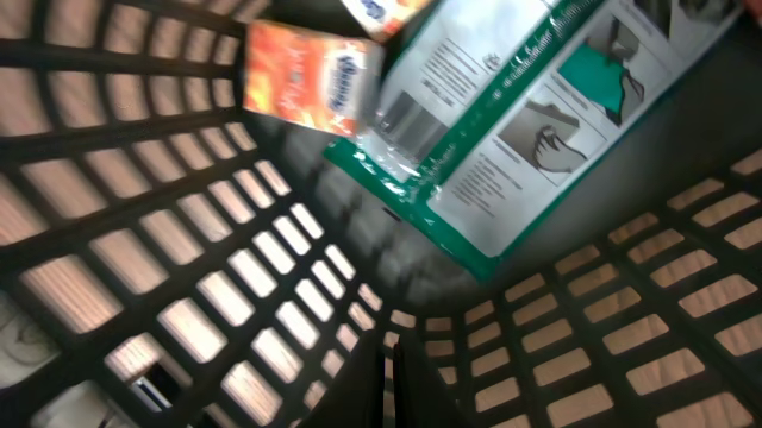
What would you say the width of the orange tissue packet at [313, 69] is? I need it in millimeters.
54mm

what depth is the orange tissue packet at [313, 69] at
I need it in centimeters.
23.3cm

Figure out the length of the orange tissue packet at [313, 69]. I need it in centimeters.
8.3cm

